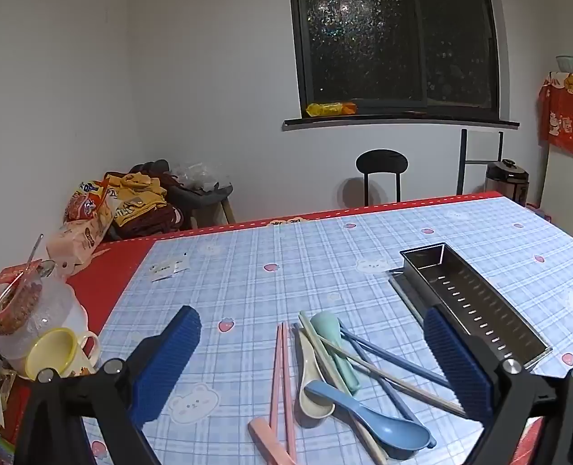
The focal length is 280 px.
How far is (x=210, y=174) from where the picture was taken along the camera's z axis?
114.5 centimetres

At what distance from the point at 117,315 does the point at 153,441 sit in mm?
275

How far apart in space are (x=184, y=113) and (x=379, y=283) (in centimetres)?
123.7

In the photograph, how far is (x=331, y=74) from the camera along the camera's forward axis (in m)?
1.291

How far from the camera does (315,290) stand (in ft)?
1.474

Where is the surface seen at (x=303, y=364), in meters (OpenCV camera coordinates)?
(0.018, 0.154, 0.299)

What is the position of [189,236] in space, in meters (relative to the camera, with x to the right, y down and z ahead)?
(-0.251, 0.011, 0.690)

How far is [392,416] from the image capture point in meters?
0.222

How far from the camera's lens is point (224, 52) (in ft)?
3.684

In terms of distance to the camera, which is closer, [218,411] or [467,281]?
[218,411]

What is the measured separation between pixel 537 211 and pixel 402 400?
2073 millimetres

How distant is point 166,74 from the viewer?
1.136 m

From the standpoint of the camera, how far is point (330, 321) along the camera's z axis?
14.09 inches

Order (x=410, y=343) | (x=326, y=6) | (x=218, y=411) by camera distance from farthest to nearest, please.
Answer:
(x=326, y=6), (x=410, y=343), (x=218, y=411)

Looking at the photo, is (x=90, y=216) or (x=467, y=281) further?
(x=90, y=216)

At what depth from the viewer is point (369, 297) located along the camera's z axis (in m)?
0.412

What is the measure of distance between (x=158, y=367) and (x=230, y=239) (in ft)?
1.914
